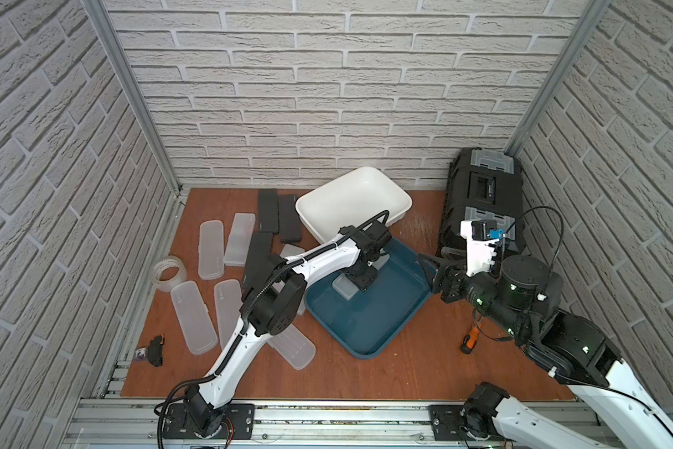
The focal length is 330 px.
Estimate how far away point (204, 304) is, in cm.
93.3
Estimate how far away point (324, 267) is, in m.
0.635
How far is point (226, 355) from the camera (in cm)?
61.7
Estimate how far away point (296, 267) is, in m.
0.597
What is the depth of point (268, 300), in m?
0.598
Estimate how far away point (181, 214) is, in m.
1.155
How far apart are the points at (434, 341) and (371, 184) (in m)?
0.557
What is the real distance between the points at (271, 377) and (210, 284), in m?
0.322
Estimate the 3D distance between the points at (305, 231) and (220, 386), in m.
0.561
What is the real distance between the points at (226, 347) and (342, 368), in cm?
33.8
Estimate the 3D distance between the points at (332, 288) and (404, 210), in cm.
35.6
